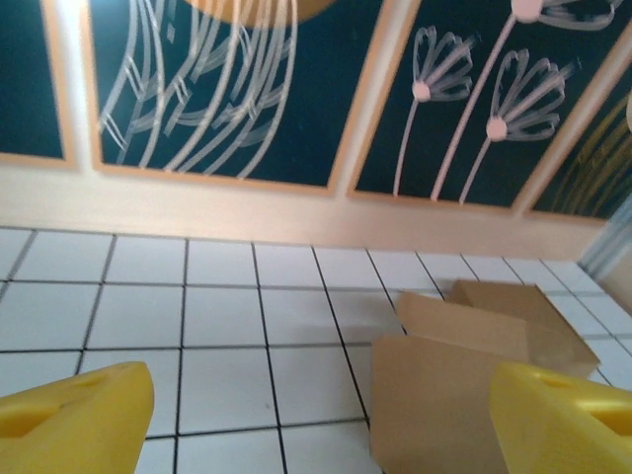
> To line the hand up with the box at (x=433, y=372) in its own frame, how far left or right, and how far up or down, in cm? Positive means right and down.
+11.4, +21.6
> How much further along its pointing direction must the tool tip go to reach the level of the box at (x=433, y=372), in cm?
21.7
